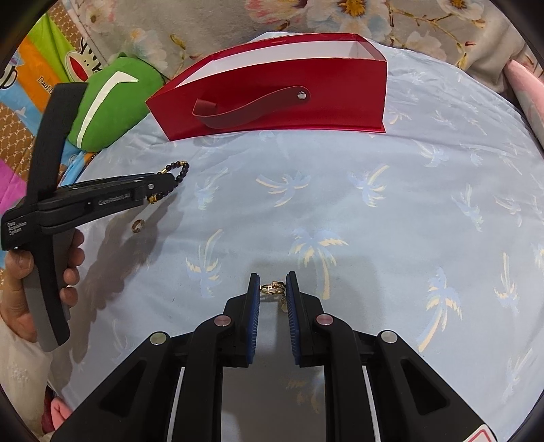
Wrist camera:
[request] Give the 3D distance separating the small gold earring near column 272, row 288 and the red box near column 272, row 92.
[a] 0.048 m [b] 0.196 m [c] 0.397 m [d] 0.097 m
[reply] b
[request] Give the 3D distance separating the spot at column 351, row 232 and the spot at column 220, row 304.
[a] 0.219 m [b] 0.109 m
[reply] b
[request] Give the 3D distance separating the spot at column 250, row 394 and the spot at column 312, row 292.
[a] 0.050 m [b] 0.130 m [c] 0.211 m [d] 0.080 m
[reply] d
